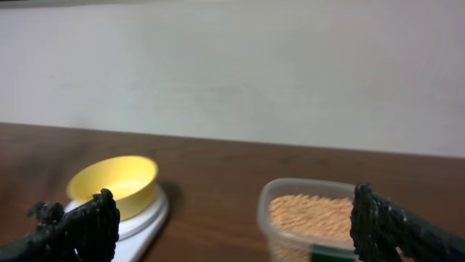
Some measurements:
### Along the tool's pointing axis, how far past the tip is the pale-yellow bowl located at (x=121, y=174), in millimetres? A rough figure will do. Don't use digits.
two hundred fifty-two millimetres

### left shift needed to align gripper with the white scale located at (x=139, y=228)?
yes

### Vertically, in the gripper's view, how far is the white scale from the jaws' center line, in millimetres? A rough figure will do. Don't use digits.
one hundred eighty-five millimetres down

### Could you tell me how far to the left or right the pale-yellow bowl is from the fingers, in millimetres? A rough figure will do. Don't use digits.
one hundred eighty-two millimetres to the left

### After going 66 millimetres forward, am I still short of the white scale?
yes

